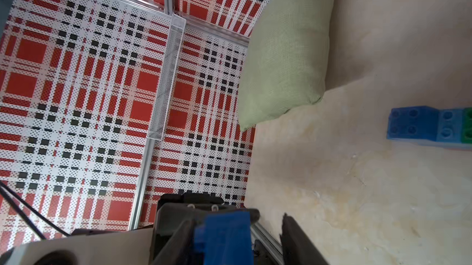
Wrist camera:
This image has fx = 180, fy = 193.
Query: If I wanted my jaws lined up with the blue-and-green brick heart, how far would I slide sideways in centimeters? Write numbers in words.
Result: right by twenty centimetres
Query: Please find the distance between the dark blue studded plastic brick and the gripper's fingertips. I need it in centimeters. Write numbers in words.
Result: two centimetres
